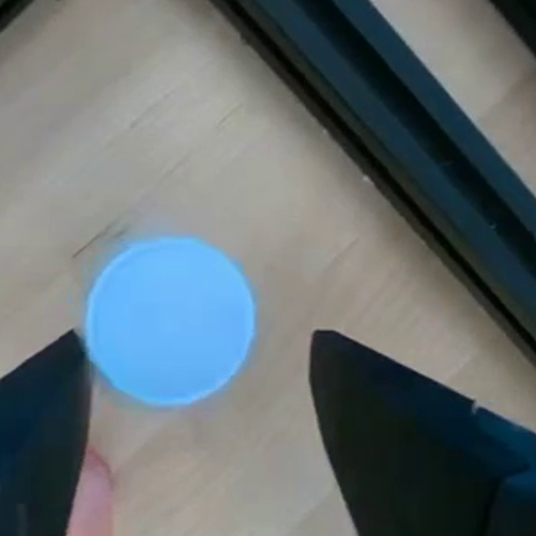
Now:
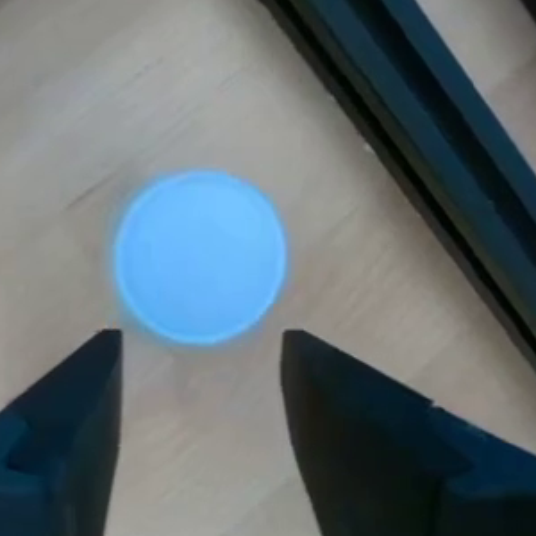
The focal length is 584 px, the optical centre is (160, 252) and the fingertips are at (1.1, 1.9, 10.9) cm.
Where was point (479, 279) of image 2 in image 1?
[491, 304]
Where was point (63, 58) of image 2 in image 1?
[61, 111]
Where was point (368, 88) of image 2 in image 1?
[358, 121]
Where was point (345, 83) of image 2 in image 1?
[336, 117]
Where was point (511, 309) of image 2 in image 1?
[524, 331]
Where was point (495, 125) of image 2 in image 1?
[488, 149]
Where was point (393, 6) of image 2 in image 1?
[375, 43]
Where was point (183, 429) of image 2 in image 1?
[199, 470]
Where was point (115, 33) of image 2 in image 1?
[109, 83]
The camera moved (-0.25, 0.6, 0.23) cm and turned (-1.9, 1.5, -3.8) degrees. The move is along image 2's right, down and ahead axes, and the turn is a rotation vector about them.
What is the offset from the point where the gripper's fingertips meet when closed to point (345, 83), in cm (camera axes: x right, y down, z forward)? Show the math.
Match in image 1: (336, 117)
Lens distortion: small
Without the rotation = (336, 117) rotated by (1.9, -1.5, 3.8) degrees = (330, 109)
Disparity in y = 109 - 83 = 26 px
Pixels from centre = 109 - 252 = -143 px
Depth = (focal length · move down - pixels from centre · move ahead) / disparity = (584 · 0.6 - (-143) · 0.23) / 26 = (350.4 - (-32.89)) / 26 = 383.29 / 26 = 14.7 cm
Right of the camera = (x - centre x) · depth / focal length = (345 - 160) · 14.7 / 584 = 4.7 cm
Down from the camera = (y - centre y) · depth / focal length = (83 - 252) · 14.7 / 584 = -4.3 cm
Offset = (right, down, depth) - fingertips = (4.7, -4.3, 14.7) - (1.1, 1.9, 10.9) = (3.6, -6.2, 3.8) cm
If I closed now, would that point be between the fingertips? no
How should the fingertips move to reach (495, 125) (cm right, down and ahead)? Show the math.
Match in image 1: (488, 149)
Lens distortion: small
Without the rotation = (488, 149) rotated by (1.9, -1.5, 3.8) degrees = (477, 152)
Disparity in y = 152 - 125 = 27 px
Pixels from centre = 152 - 252 = -100 px
Depth = (focal length · move down - pixels from centre · move ahead) / disparity = (584 · 0.6 - (-100) · 0.23) / 27 = (350.4 - (-23)) / 27 = 373.4 / 27 = 13.8 cm
Right of the camera = (x - centre x) · depth / focal length = (495 - 160) · 13.8 / 584 = 7.9 cm
Down from the camera = (y - centre y) · depth / focal length = (125 - 252) · 13.8 / 584 = -3.0 cm
Offset = (right, down, depth) - fingertips = (7.9, -3.0, 13.8) - (1.1, 1.9, 10.9) = (6.8, -4.9, 2.9) cm
If I closed now, would that point be between the fingertips? no
